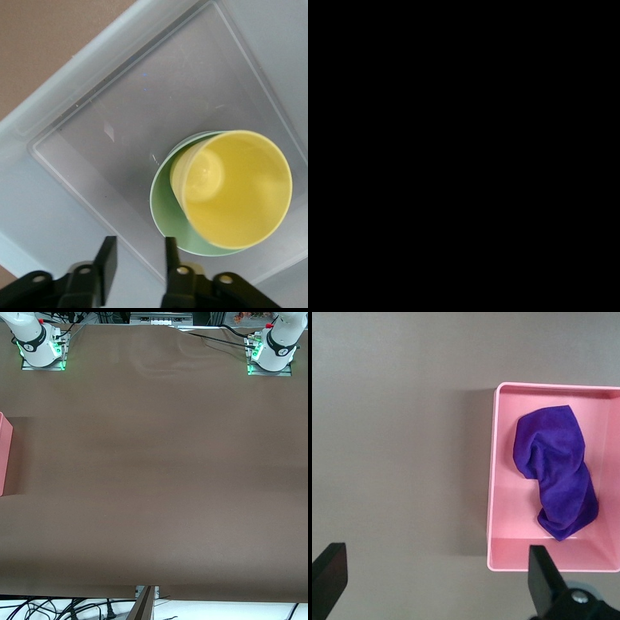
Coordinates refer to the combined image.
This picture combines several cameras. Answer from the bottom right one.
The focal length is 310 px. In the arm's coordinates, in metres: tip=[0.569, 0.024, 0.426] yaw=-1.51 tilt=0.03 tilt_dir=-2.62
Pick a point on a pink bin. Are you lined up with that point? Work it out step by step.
Pink bin: at (491, 478)
Going straight down, the gripper lands at: (450, 437)
Gap right in the picture ≈ 0.070 m
Gap up in the picture ≈ -0.057 m
Picture right, in the arm's axes = (cos(yaw), sin(yaw)) = (cos(-1.51), sin(-1.51)) = (0.061, -0.998)
Picture up, in the arm's axes = (-sin(yaw), cos(yaw)) = (0.998, 0.061)
Move = gap right · picture right + gap up · picture up = 0.070 · (0.061, -0.998) + (-0.057) · (0.998, 0.061) = (-0.053, -0.073) m
New position = tip + move = (0.569, 0.024) + (-0.053, -0.073) = (0.516, -0.049) m
Distance to move = √((-0.053)² + (-0.073)²) = 0.090 m
Lined up (within 0.02 m)? 0.090 ≥ 0.02, so no
